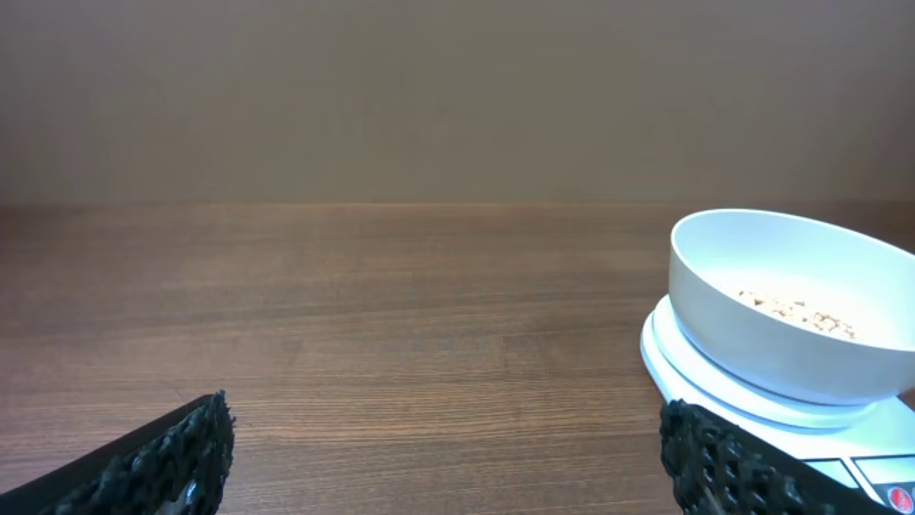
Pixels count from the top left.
- What's the forward offset of the bowl seen at (777, 255) from the fingertips along the tool axis? No need to be exact.
- 26 cm
- What's the along-axis gap between the gripper tips and the scale seen at (852, 441)? No need to be exact.
- 13 cm
- In end-effector terms, how much left/right and up/down until the tool tip points at the scale seen at (852, 441)? No need to be exact.
- 24 cm right, 15 cm down
- Does the end effector need a leftward or rightward shift to align with the bowl seen at (777, 255)?
- right
